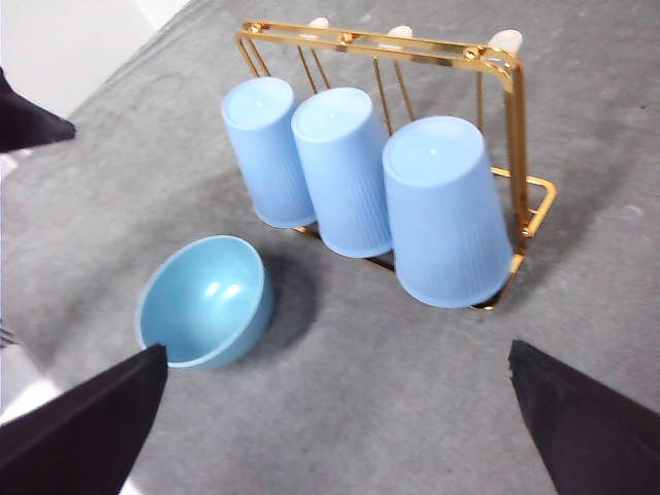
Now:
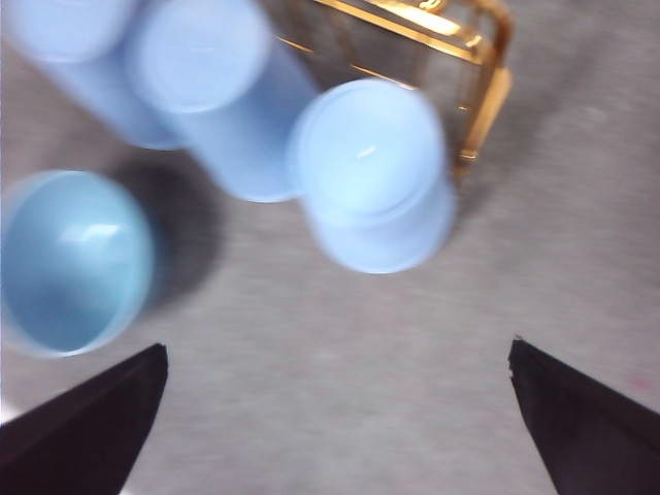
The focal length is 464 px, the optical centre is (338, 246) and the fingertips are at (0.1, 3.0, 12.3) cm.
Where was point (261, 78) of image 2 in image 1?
[363, 128]
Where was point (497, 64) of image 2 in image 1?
[521, 99]
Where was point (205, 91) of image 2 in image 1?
[328, 131]
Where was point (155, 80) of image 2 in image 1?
[299, 127]
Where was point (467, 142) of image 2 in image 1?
[522, 218]
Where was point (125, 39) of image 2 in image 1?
[286, 118]
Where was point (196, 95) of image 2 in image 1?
[322, 132]
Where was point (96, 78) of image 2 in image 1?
[262, 145]
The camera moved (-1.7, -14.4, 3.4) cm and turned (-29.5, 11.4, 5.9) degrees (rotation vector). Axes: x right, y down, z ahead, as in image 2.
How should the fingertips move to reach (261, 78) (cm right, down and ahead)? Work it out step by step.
In image 1: (363, 128)
Lens distortion: small
Without the rotation = (363, 128) rotated by (29.5, -11.4, -5.9) degrees = (228, -201)
Parallax in y = -201 - 78 = -279 px
Pixels from centre = -201 - 246 = -447 px
Depth = (focal length · move down - pixels from centre · move ahead) / parallax = (464 · (-14.4) - (-447) · 3.4) / (-279) = (-6681.6 - (-1519.8)) / (-279) = -5161.8 / (-279) = 18.5 cm
Right of the camera = (x - centre x) · depth / focal length = (261 - 338) · 18.5 / 464 = -3.1 cm
Down from the camera = (y - centre y) · depth / focal length = (78 - 246) · 18.5 / 464 = -6.7 cm
From the fingertips = (right, down, depth) - fingertips = (-3.1, -6.7, 18.5) - (0.1, 3.0, 12.3) = (-3.2, -9.7, 6.2) cm
Between the fingers? no
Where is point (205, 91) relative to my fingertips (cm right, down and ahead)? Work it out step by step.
In image 1: (328, 131)
Lens distortion: small
Without the rotation = (328, 131) rotated by (29.5, -11.4, -5.9) degrees = (180, -196)
Parallax in y = -196 - 91 = -287 px
Pixels from centre = -196 - 246 = -442 px
Depth = (focal length · move down - pixels from centre · move ahead) / parallax = (464 · (-14.4) - (-442) · 3.4) / (-287) = (-6681.6 - (-1502.8)) / (-287) = -5178.8 / (-287) = 18.0 cm
Right of the camera = (x - centre x) · depth / focal length = (205 - 338) · 18.0 / 464 = -5.2 cm
Down from the camera = (y - centre y) · depth / focal length = (91 - 246) · 18.0 / 464 = -6.0 cm
From the fingertips = (right, down, depth) - fingertips = (-5.2, -6.0, 18.0) - (0.1, 3.0, 12.3) = (-5.3, -9.0, 5.7) cm
Between the fingers? no
